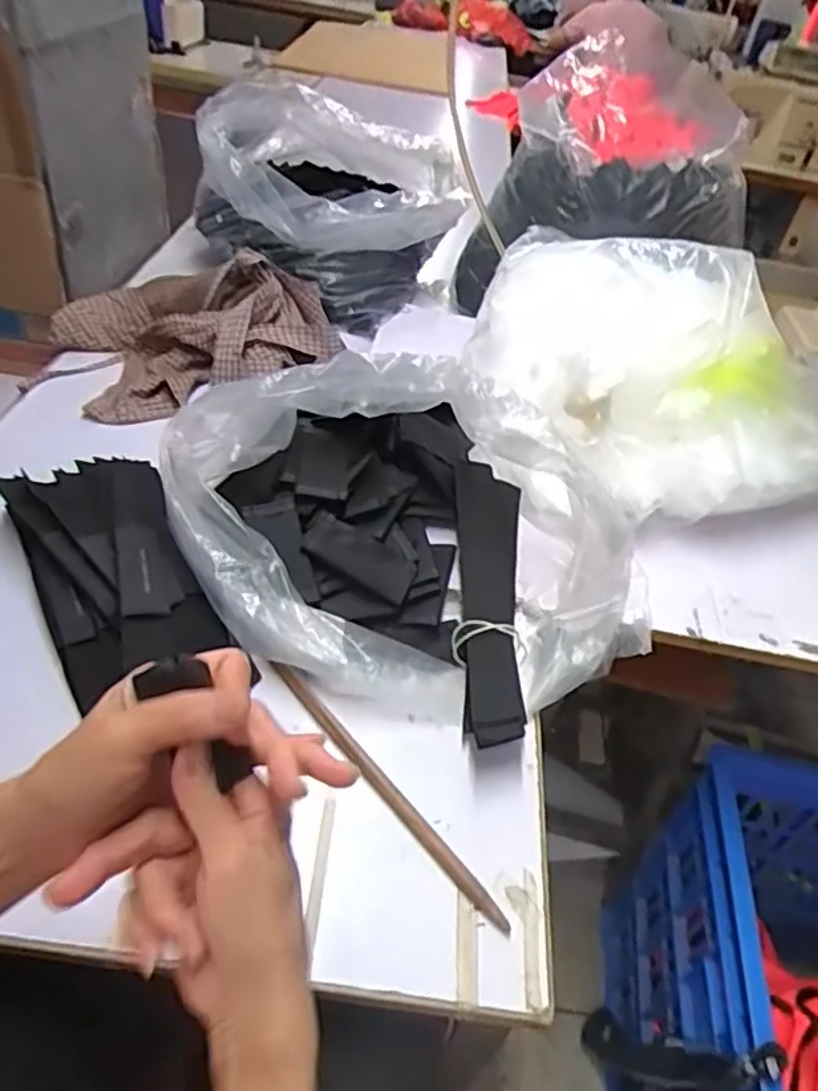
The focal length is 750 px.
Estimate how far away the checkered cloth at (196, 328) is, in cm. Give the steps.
Opposite edges: (84, 416), (333, 325)
Real size ≈ 34.3 cm
Size in pixels = sqrt((333 - 84)^2 + (416 - 325)^2) = 265 px
Depth = focal length * real size / size in pixels = 750 * 34.3 / 265 = 97.1 cm
